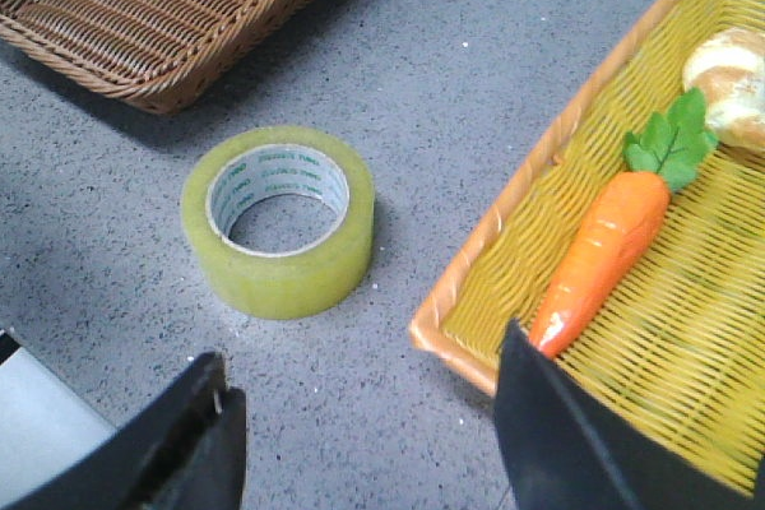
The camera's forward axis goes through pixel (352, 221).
### Can you work out the 3D position of the toy carrot relative to the camera? Please use x right, y down, z forward and give the numbers in cm.
(14.9, 0.1, 35.1)

### What is the vector from the point where the gripper's fingertips close together to the round pastry? Camera axes: x right, y down, z forward. Unit: cm.
(23.1, -12.8, 28.0)

### What are the camera-frame x, y, z coordinates of the tape, in cm? The axes are x right, y down, z forward.
(-4.4, -3.8, 39.1)

